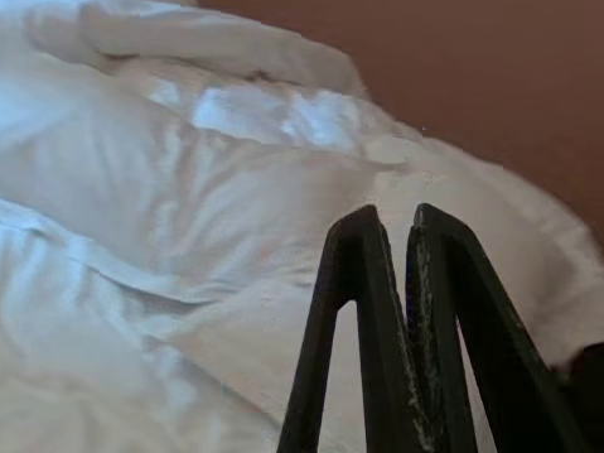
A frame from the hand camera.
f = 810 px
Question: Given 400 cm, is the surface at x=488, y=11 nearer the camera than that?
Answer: Yes

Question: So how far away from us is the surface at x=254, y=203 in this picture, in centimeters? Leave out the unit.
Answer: 119

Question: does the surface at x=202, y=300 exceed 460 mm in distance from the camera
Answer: Yes

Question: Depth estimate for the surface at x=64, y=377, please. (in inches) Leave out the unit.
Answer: 38

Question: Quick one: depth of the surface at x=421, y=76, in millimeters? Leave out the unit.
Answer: 2621

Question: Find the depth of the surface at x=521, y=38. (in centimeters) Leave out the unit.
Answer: 245

